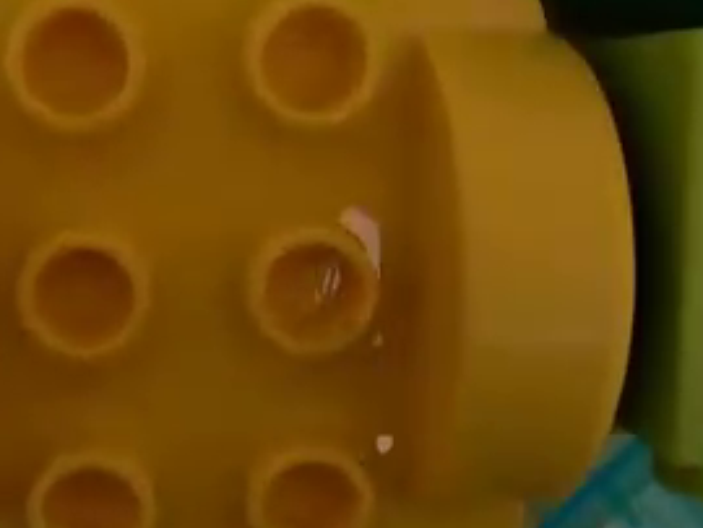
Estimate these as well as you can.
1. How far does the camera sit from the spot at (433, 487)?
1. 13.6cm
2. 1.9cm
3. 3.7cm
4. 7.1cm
4.
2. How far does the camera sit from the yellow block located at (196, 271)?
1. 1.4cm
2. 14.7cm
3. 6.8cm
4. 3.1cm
3.
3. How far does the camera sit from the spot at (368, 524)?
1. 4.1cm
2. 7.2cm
2.
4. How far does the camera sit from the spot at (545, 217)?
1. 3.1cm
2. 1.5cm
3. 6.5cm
3.
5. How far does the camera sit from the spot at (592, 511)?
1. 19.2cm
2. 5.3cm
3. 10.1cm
3.
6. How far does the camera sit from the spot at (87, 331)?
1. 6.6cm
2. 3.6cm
1.
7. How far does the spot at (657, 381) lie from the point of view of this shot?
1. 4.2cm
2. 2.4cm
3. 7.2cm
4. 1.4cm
3.
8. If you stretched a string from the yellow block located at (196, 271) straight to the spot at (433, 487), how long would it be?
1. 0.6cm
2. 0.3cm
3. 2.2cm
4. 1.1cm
3.
